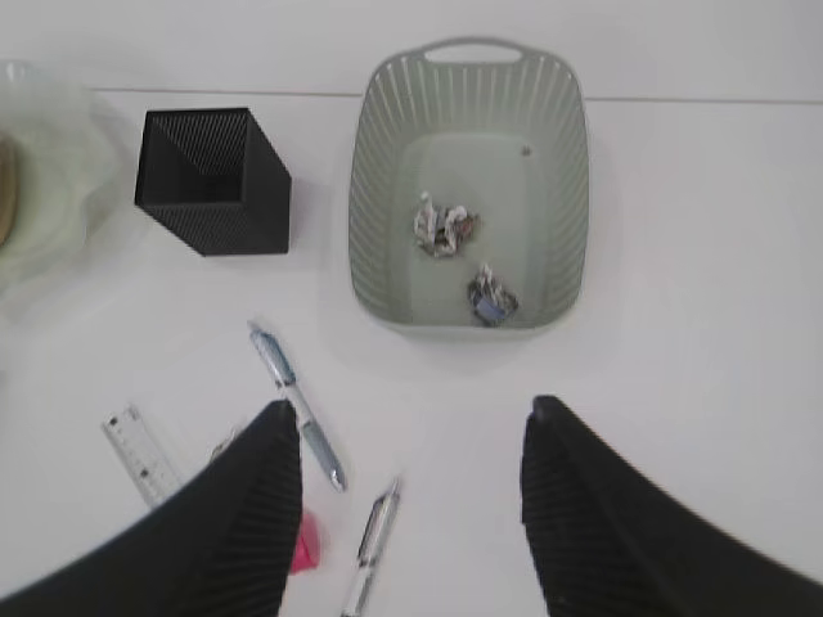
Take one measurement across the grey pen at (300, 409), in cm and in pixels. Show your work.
Real size ≈ 14.2 cm
Opposite edges: (256, 325), (343, 490)
Apparent size = √((343 − 256)² + (490 − 325)²) = 187 px
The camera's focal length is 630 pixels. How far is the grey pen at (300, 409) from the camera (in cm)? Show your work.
Depth = focal length × real size / apparent size = 630 × 14.2 / 187 = 47.8 cm
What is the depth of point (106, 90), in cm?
57.1
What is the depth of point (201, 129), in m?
0.454
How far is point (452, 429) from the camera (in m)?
0.461
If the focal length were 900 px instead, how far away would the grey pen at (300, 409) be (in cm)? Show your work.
Depth = focal length × real size / apparent size = 900 × 14.2 / 187 = 68.3 cm
